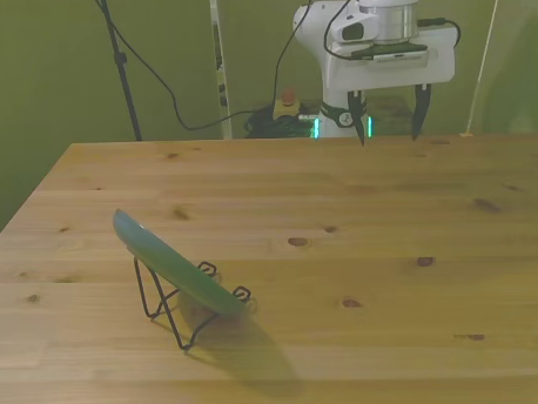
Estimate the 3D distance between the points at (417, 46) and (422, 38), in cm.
1.3
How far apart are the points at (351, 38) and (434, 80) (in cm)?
15.0
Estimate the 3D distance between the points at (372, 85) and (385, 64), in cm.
3.7
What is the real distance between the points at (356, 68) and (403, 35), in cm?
8.3
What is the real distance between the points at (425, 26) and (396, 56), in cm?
6.0
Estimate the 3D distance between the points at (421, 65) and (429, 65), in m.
0.01
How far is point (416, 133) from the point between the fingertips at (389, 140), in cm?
4.5
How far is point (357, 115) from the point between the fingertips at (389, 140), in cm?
7.7
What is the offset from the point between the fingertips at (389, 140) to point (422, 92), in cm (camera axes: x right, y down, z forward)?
3.9, -7.2, -5.1
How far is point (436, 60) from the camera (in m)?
0.69
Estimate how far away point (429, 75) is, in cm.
70.0
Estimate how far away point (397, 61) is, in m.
0.69
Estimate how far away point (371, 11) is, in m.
0.65
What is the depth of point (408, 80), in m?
0.70
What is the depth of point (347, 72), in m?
0.70
